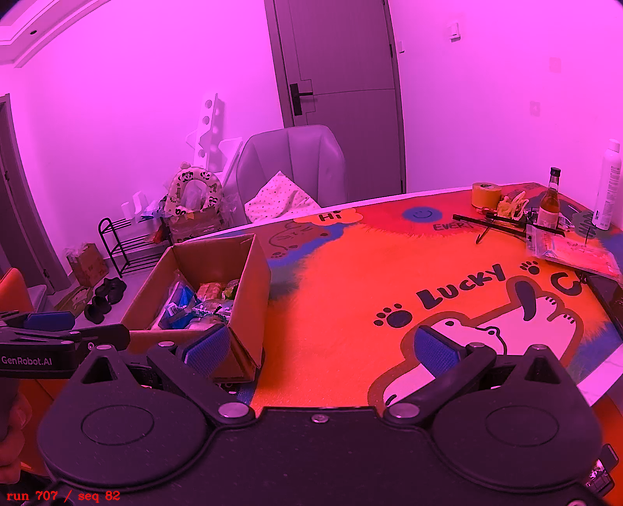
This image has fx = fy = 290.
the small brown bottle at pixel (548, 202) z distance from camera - 48.4 cm
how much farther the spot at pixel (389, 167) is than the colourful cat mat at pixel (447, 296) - 177.2 cm
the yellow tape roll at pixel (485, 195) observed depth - 62.1 cm
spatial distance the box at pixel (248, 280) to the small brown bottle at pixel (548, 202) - 62.2 cm
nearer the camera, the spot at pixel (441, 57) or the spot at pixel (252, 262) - The spot at pixel (252, 262)
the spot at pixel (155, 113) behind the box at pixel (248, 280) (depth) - 133.1 cm
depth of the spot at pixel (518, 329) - 32.4 cm
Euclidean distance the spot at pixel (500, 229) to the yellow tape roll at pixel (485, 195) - 11.9 cm
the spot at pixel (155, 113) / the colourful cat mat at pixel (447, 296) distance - 218.9 cm
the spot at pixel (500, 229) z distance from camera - 54.6 cm
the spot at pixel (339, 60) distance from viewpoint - 172.2 cm
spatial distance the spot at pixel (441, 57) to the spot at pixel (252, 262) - 153.6 cm
